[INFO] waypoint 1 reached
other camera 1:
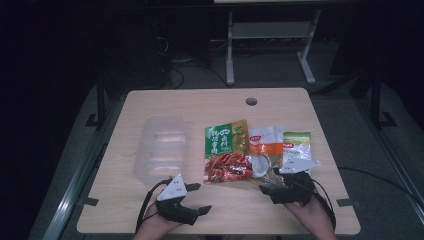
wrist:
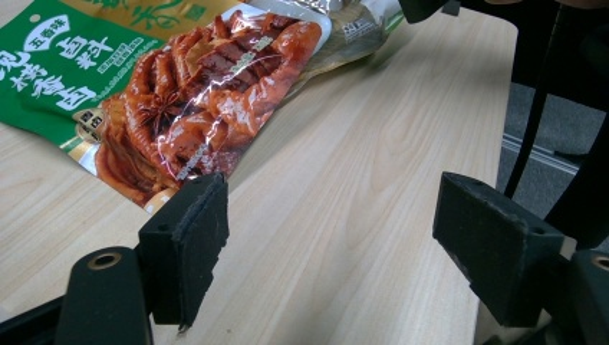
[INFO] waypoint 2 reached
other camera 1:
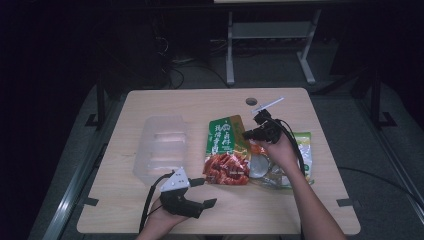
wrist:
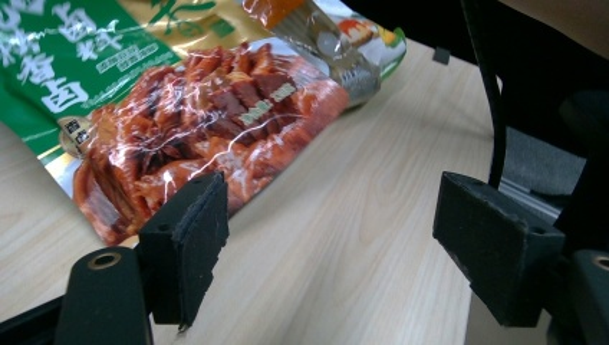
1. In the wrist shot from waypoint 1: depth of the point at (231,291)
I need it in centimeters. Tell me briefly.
About 14.8 cm.
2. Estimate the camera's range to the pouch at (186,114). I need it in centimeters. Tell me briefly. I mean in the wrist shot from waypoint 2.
18.9 cm or so.
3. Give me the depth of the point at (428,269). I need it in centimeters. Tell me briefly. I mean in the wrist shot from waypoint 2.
Somewhere near 19.2 cm.
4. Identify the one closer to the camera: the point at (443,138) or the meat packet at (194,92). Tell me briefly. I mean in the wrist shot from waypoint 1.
Should be the meat packet at (194,92).
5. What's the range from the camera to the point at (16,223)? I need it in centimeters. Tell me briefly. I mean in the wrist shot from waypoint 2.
About 16.5 cm from the camera.
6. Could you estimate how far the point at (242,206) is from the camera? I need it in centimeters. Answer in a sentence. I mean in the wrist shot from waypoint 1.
The depth is 17.9 cm.
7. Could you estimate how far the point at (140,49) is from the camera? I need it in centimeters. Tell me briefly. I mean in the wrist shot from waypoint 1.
Roughly 21.6 cm.
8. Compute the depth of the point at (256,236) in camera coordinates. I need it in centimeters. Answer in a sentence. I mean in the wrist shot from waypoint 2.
The depth is 18.6 cm.
